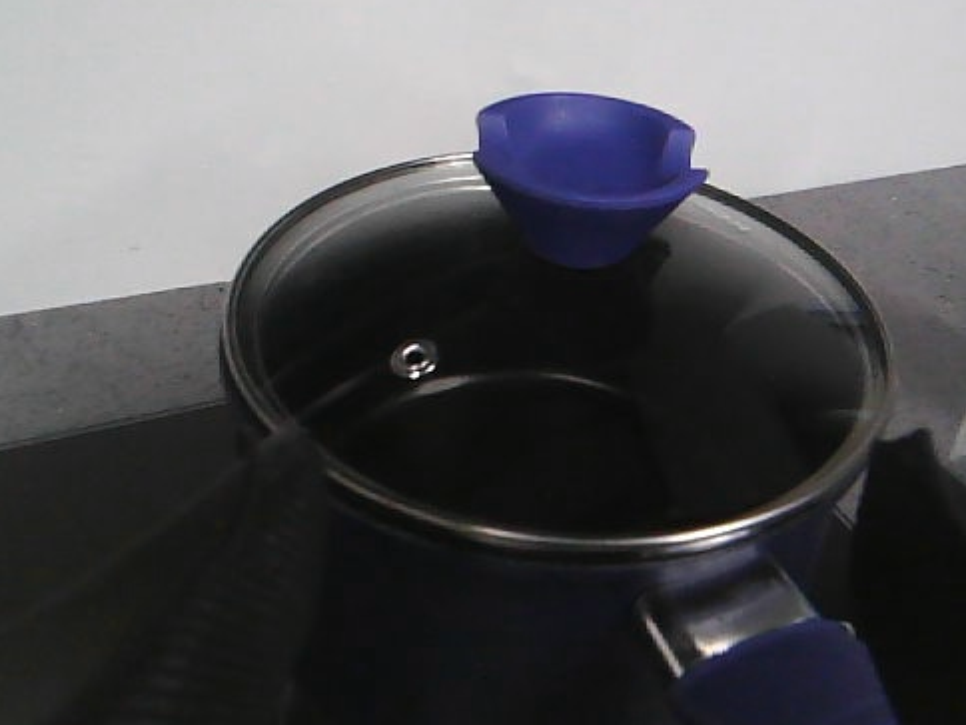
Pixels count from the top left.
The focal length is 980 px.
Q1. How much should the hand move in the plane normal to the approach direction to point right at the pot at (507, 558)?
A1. left by 1.6 centimetres, down by 5.2 centimetres

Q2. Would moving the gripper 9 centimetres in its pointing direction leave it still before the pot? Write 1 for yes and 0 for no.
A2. 0

